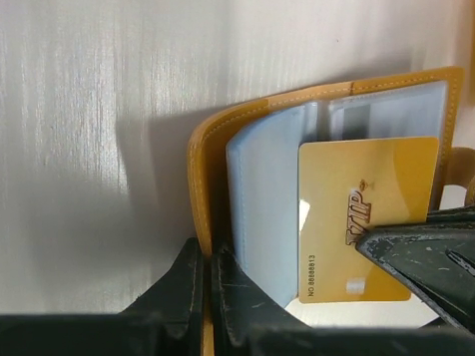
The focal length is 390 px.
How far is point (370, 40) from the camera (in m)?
0.173
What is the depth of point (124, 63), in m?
0.114
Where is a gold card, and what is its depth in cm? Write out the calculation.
Location: (364, 184)
Endpoints: (299, 220), (425, 219)
Apparent size = √((425 − 299)² + (220 − 219)²) = 126 px
Actual size ≈ 5.6 cm
Distance from the camera = focal length × actual size ÷ apparent size = 390 × 5.6 ÷ 126 = 17.3 cm
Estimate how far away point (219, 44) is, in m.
0.130
